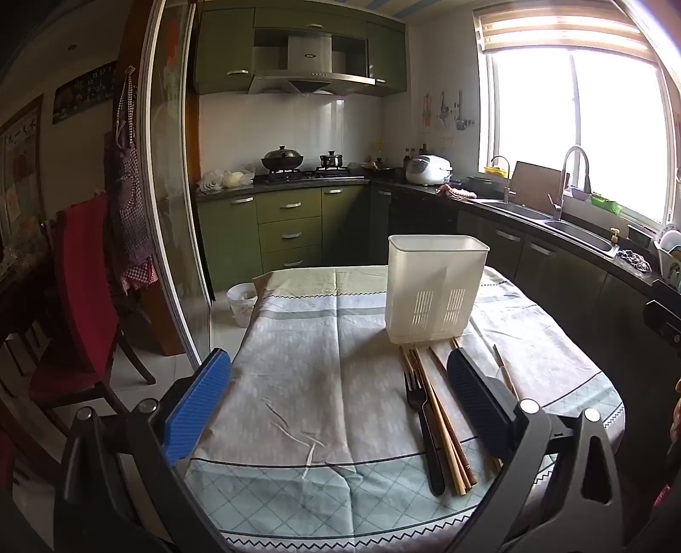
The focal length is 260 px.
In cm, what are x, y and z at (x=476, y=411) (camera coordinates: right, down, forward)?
(4.8, 4.6, 7.4)

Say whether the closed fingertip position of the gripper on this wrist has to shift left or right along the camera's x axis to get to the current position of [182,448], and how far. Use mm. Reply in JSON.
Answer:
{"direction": "left", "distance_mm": 51}

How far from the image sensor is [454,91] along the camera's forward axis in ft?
4.866

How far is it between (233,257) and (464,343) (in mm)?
1680

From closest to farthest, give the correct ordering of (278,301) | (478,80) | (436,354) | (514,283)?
(436,354)
(278,301)
(514,283)
(478,80)

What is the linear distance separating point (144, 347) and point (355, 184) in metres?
1.877

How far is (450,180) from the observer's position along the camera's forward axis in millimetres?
1776

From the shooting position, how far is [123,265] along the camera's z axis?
35.04 inches

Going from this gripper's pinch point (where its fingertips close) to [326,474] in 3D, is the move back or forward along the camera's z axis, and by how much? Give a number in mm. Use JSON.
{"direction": "forward", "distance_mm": 80}

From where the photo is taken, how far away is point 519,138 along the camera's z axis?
1268 millimetres

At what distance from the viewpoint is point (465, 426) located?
9.91 inches

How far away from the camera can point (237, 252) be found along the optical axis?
1.746m

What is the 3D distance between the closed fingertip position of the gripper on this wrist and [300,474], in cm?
18.4

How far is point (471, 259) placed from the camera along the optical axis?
1.084ft

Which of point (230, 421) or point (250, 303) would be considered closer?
point (230, 421)

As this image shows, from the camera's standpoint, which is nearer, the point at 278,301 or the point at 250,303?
the point at 278,301

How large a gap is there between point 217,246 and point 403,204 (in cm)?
127.3

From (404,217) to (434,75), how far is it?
1349 mm

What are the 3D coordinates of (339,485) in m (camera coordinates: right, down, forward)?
(0.001, 0.202, 0.199)

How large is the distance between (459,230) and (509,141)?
92.4 centimetres

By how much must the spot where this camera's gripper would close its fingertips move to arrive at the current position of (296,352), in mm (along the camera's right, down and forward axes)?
(-64, 77, 252)

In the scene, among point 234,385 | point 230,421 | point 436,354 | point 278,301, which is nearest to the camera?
point 230,421

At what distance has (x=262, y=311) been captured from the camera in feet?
1.543

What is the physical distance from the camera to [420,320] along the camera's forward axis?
0.374m

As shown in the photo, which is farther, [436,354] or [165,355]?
[165,355]

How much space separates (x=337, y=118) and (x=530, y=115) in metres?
1.660

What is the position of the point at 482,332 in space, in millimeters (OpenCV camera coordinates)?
(256, 95, 407)
